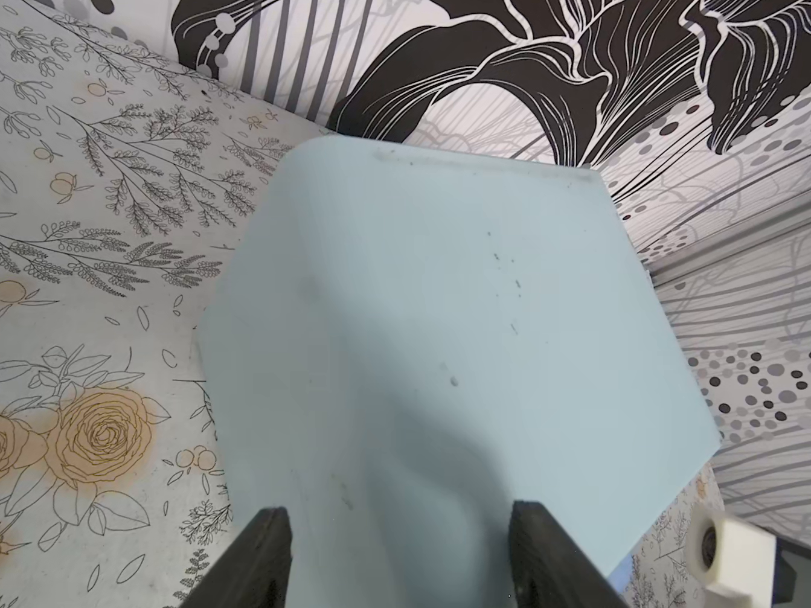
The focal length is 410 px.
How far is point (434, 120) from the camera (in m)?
0.362
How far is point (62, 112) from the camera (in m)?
0.234
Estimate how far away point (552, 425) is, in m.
0.117
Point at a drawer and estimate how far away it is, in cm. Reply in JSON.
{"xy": [422, 314], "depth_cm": 10.6}
